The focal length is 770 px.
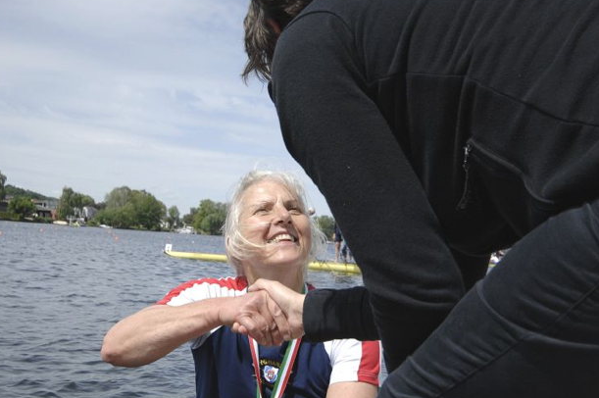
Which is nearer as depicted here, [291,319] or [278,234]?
[291,319]

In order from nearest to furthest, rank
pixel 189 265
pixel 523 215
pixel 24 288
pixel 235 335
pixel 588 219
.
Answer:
1. pixel 588 219
2. pixel 523 215
3. pixel 235 335
4. pixel 24 288
5. pixel 189 265

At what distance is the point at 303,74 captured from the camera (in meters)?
1.57

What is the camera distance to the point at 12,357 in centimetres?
1444

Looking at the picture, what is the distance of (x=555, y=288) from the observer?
49.2 inches

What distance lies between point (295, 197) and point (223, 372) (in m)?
0.91

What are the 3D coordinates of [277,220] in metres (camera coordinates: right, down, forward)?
(-0.09, 0.09, 3.30)

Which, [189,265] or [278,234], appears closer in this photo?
[278,234]

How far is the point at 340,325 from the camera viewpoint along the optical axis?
1.85 meters

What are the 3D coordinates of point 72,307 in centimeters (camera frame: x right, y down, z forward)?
(-678, 323, 2270)

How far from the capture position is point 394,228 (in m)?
1.47

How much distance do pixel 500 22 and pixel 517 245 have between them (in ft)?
1.34

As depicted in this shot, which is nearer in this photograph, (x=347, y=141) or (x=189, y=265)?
(x=347, y=141)

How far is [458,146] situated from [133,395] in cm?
1144

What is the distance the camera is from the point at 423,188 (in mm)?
1558

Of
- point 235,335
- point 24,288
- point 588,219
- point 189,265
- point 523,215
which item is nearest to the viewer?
point 588,219

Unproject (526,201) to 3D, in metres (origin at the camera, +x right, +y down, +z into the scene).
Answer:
(0.42, 0.01, 1.46)

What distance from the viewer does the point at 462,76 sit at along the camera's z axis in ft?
4.81

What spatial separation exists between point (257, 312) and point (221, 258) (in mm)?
44940

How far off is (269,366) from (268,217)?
2.32ft

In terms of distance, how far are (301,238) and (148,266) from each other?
44303 millimetres

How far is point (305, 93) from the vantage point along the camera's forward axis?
61.4 inches

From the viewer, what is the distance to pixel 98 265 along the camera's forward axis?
141 ft
